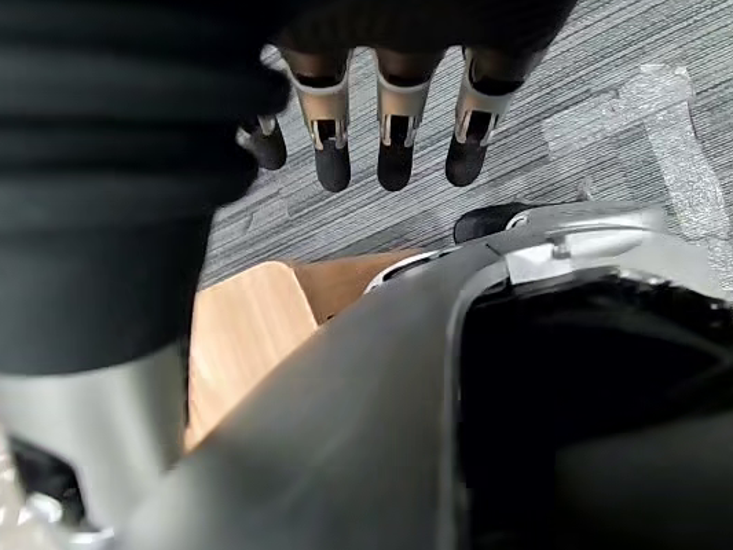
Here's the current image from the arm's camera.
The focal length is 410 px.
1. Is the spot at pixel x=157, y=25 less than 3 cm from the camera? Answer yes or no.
No
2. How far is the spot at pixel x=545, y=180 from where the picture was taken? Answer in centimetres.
Depth: 60.5 cm.
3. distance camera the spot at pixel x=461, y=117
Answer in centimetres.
Roughly 14.3 cm.
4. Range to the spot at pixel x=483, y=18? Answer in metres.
Approximately 0.070 m.
